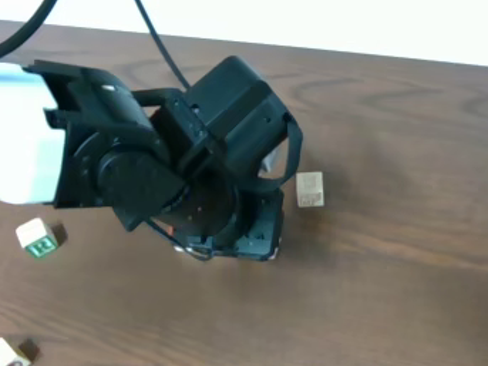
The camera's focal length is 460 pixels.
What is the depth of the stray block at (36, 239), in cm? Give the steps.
Real size ≈ 4.3 cm
Opposite edges: (28, 223), (45, 256)
Size in pixels = √((45 − 28)² + (256 − 223)²) = 37 px
Distance from the camera = focal length × real size ÷ size in pixels = 460 × 4.3 ÷ 37 = 53.5 cm
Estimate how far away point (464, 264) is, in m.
0.49
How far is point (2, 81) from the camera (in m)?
0.23
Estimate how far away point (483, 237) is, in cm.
50.9
